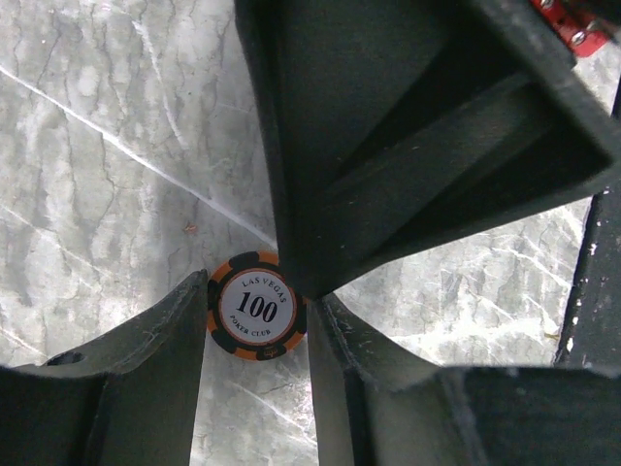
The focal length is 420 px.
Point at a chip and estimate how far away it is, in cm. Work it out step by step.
Location: (255, 306)
Edges: (257, 251), (257, 360)
Span in the image = 360 − 251 = 109 px
True span ≈ 4.0 cm
Depth = focal length × true span / span in the image = 420 × 4.0 / 109 = 15.4 cm
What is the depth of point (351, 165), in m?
0.085
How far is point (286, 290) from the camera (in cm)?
15.1
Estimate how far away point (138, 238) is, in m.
0.150
